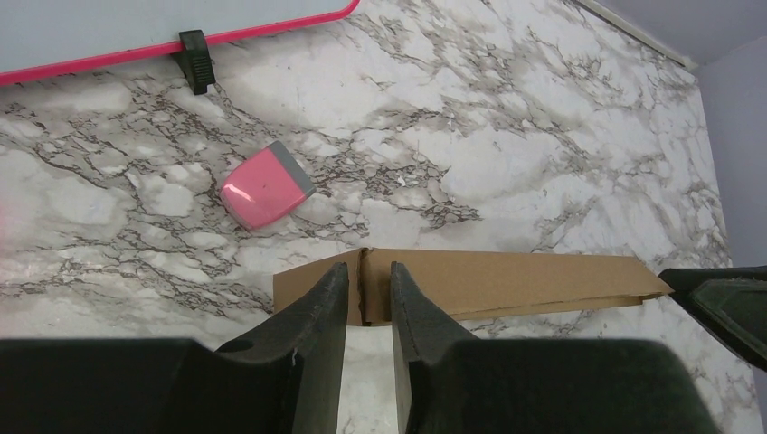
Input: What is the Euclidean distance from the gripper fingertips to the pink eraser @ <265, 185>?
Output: 12.9 centimetres
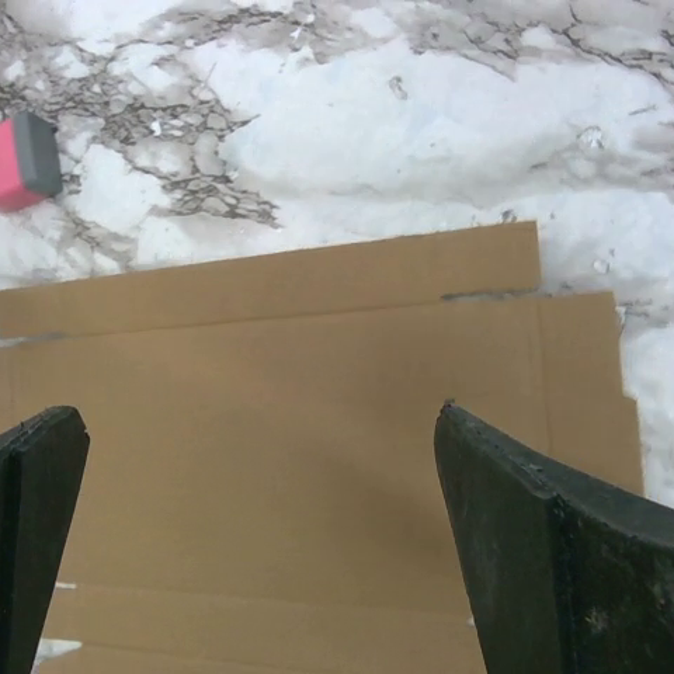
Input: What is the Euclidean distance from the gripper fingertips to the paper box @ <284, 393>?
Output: 13.6 centimetres
